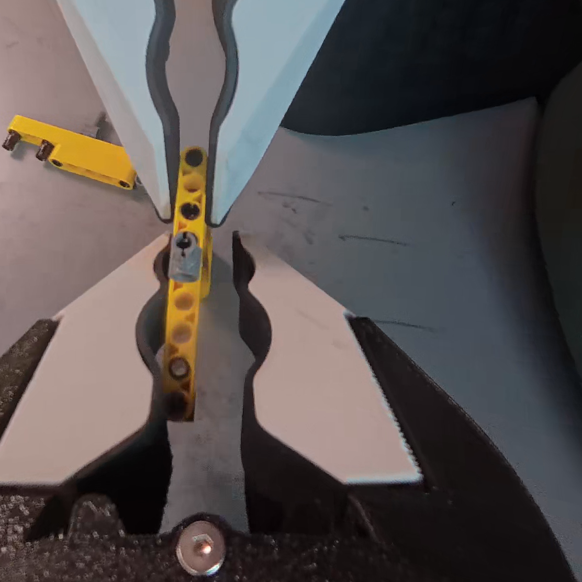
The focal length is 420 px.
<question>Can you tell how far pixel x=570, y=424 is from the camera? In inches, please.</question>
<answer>7.5 inches</answer>
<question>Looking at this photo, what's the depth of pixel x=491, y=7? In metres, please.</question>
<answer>0.225 metres</answer>
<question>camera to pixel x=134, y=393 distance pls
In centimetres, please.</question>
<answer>7.4 centimetres</answer>
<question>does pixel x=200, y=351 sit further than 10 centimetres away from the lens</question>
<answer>Yes</answer>
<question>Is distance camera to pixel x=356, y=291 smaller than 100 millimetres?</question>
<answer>No</answer>
